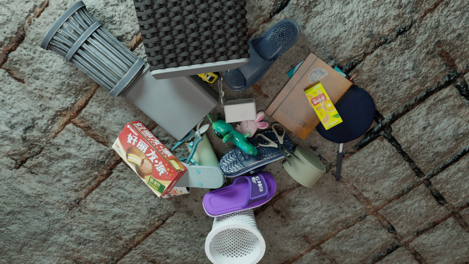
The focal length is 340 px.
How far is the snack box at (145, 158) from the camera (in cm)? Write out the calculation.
Edges: (121, 131), (175, 185)
True span across the view ≈ 24.2 cm
Span in pixels = √((175 − 121)² + (185 − 131)²) = 76 px
Depth = focal length × true span / span in pixels = 340 × 24.2 / 76 = 108.3 cm
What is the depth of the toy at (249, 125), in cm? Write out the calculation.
Edges: (235, 130), (264, 114)
True span across the view ≈ 11.0 cm
Span in pixels = √((264 − 235)² + (130 − 114)²) = 33 px
Depth = focal length × true span / span in pixels = 340 × 11.0 / 33 = 113.3 cm
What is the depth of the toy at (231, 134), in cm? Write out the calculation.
Edges: (206, 116), (257, 154)
True span across the view ≈ 19.6 cm
Span in pixels = √((257 − 206)² + (154 − 116)²) = 64 px
Depth = focal length × true span / span in pixels = 340 × 19.6 / 64 = 104.1 cm
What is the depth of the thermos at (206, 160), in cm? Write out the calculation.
Edges: (192, 139), (215, 188)
True span across the view ≈ 18.3 cm
Span in pixels = √((215 − 192)² + (188 − 139)²) = 54 px
Depth = focal length × true span / span in pixels = 340 × 18.3 / 54 = 115.2 cm
